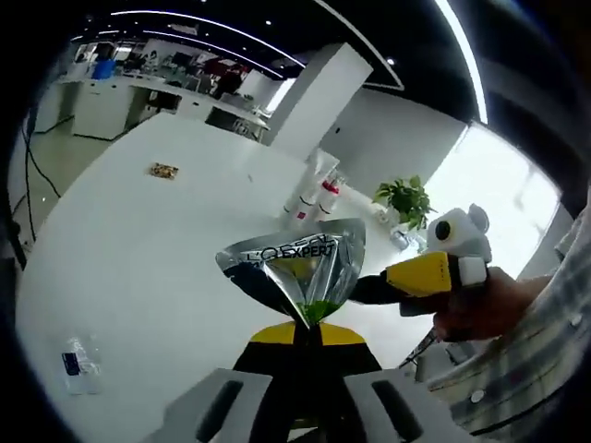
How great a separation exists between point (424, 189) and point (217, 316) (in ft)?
4.184

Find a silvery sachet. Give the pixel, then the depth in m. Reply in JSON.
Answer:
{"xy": [297, 268], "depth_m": 0.108}

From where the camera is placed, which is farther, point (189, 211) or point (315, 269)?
point (189, 211)

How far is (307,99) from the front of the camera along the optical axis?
223.8cm

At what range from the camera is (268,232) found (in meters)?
0.388

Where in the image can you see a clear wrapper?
(78,363)

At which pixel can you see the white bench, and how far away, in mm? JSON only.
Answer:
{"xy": [138, 268], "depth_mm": 168}

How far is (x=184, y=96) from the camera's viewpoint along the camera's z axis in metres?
1.417

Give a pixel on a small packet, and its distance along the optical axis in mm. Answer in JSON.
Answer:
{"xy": [164, 170], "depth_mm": 337}

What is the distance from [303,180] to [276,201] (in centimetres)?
14.5

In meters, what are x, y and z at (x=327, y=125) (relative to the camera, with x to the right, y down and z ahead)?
(0.354, -1.650, 2.645)

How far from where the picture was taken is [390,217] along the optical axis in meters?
1.055

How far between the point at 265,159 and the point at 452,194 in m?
2.261

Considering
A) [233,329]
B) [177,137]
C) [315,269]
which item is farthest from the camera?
[177,137]

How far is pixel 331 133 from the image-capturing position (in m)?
3.352

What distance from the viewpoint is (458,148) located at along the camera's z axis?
5.825ft

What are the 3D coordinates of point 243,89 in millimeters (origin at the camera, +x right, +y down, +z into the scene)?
(-1765, -4177, 4323)

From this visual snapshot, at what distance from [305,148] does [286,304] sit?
9.894ft

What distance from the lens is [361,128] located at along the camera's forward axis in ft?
9.451

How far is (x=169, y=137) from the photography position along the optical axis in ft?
1.551

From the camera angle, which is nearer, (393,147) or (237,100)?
(393,147)
